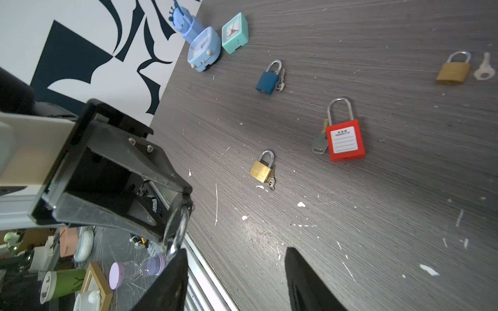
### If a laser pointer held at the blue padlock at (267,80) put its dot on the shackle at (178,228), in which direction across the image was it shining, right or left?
left

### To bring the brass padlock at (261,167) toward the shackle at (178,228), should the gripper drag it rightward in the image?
no

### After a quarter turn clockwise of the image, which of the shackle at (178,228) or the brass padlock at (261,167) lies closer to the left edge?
the shackle

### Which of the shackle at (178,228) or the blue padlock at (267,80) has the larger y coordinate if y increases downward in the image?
the shackle

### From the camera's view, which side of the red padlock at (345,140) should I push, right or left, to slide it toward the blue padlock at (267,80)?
right

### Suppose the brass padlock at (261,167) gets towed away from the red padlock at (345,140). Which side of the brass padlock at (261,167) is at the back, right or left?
right

